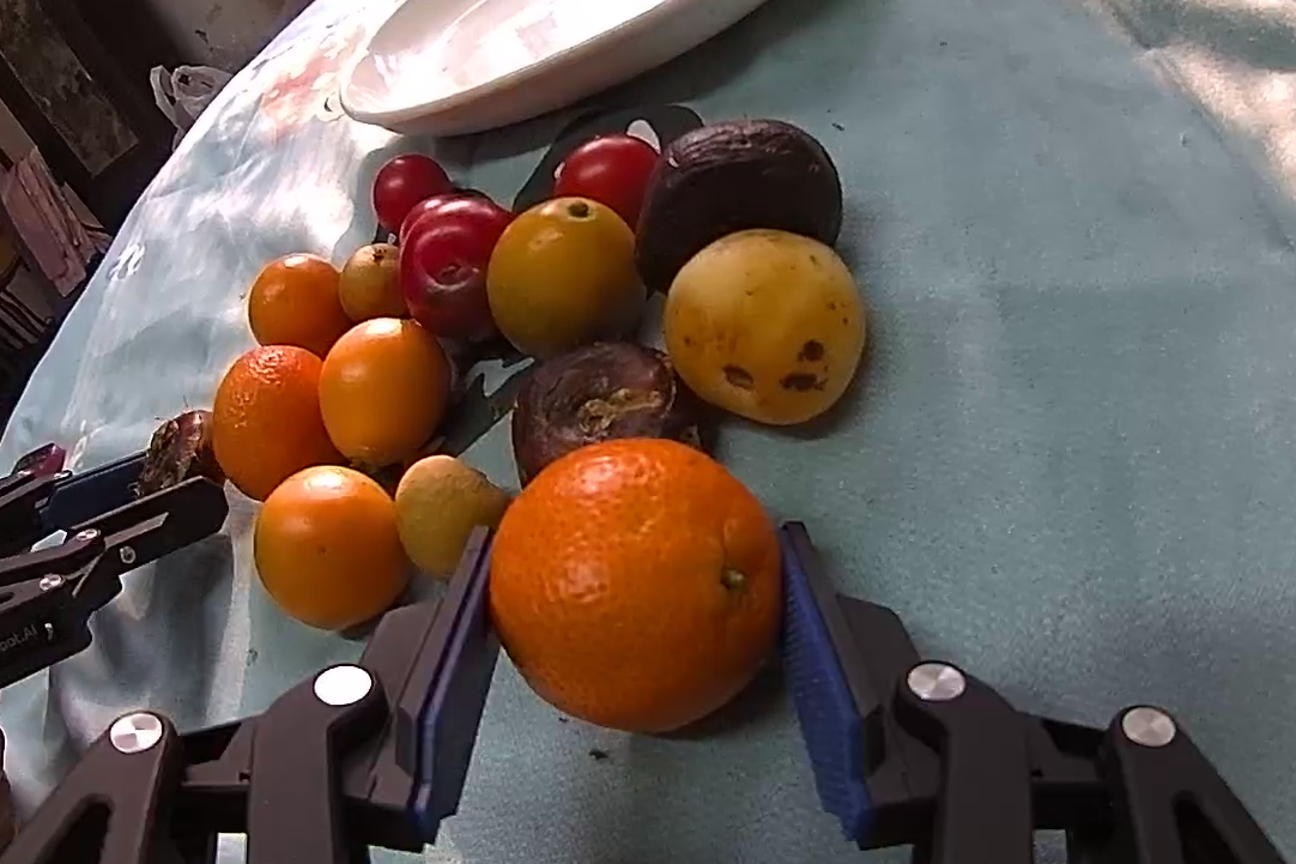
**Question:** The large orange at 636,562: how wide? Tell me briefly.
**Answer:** I'd say 0.042 m.

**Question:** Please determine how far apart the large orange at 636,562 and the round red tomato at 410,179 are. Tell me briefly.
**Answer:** Straight line: 0.194 m.

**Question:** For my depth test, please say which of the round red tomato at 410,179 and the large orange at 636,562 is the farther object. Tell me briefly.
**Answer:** The round red tomato is the more distant one.

